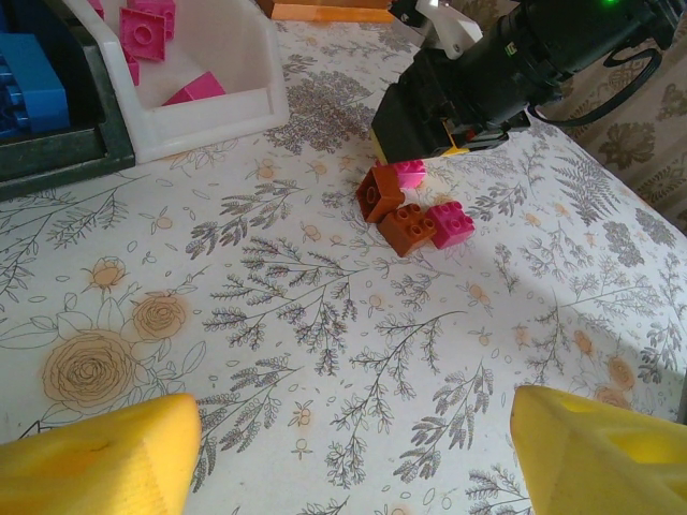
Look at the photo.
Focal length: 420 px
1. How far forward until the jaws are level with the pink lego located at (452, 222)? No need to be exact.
25 centimetres.
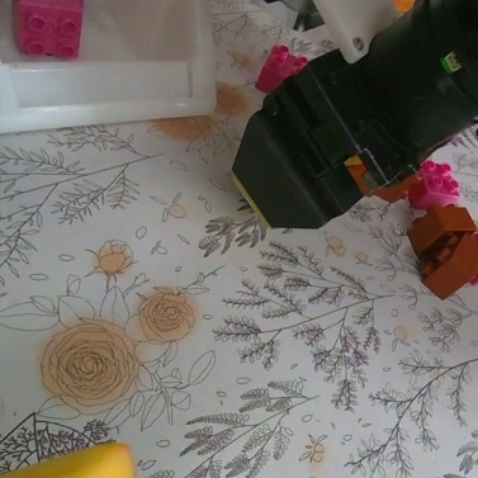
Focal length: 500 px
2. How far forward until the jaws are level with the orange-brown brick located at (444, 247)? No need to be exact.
24 centimetres.
